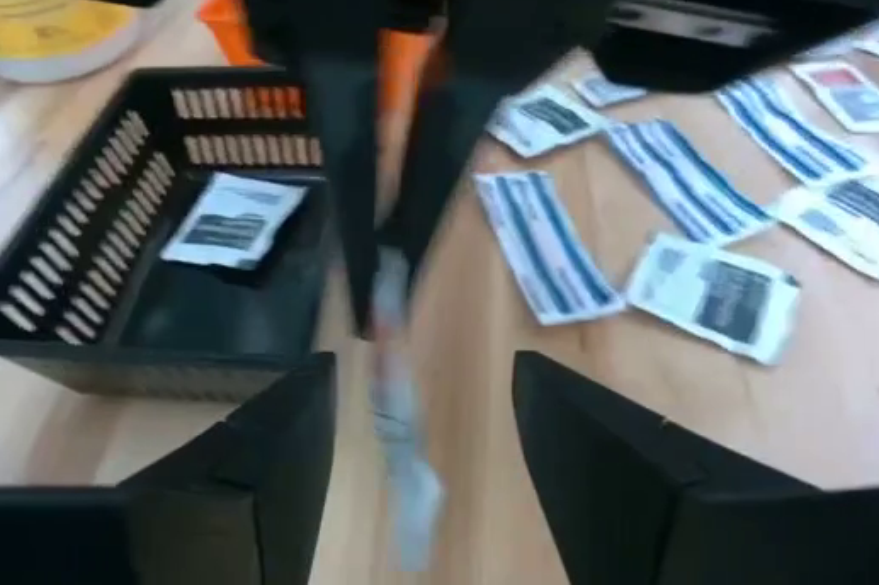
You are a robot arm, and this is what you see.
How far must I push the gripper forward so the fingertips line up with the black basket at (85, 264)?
4.5 inches
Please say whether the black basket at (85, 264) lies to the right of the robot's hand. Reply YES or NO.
NO
